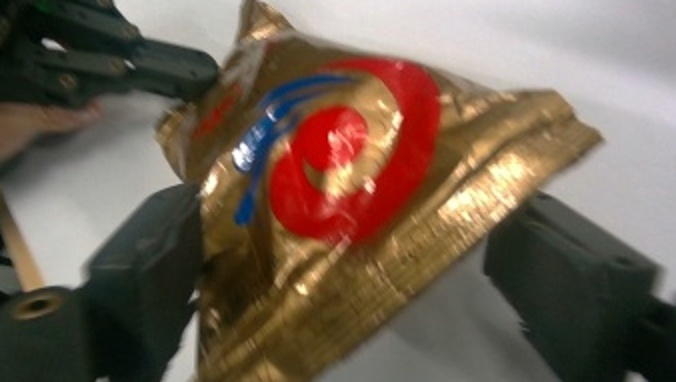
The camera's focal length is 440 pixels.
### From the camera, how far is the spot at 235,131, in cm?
~13.1 centimeters

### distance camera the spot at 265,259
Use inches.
~4.1 inches

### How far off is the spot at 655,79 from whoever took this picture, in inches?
~5.4 inches

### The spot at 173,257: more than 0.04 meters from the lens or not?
Yes

